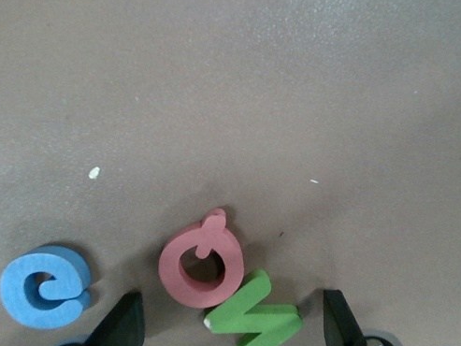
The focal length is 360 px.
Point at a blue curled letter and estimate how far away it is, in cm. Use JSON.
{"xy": [51, 304], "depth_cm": 14.1}
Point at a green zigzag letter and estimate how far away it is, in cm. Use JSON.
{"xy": [267, 324], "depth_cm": 14.8}
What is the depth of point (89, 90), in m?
0.135
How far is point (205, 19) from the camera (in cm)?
13.3
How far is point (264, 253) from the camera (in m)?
0.149
